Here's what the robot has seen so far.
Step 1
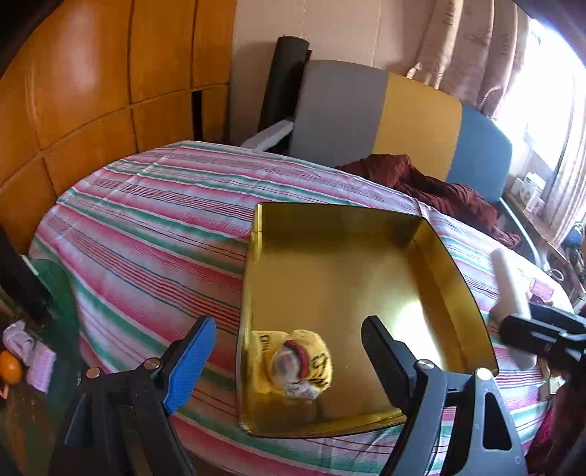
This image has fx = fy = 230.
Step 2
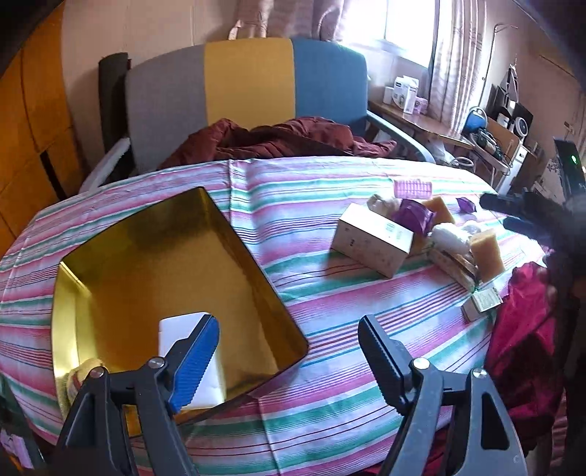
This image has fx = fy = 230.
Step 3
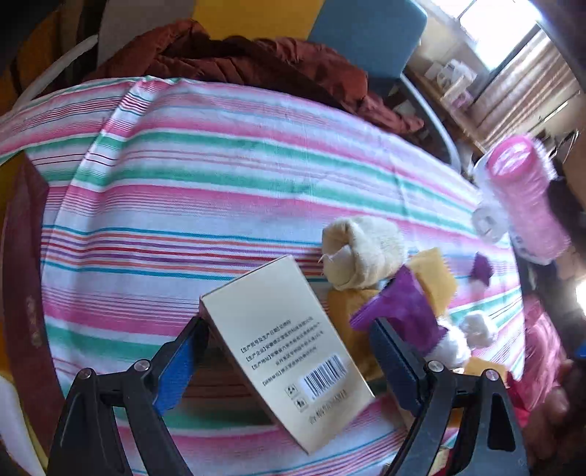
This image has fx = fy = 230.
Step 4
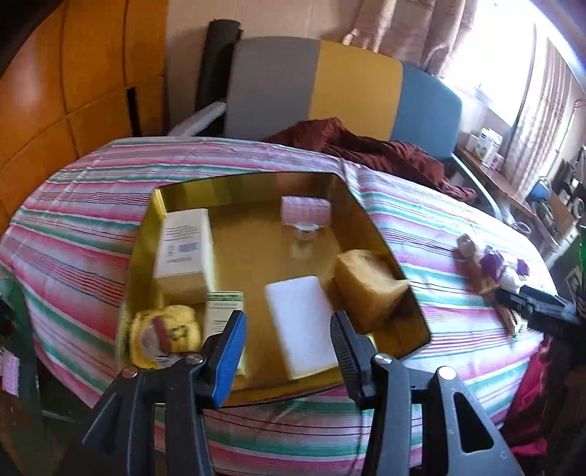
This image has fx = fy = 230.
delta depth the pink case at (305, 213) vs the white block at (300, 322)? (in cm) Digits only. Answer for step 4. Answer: 9.4
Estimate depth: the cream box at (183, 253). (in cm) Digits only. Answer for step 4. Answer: 20.1
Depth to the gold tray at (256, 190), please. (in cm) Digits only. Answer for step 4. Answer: 32.4
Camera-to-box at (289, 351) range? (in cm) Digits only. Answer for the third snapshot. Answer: 9.8
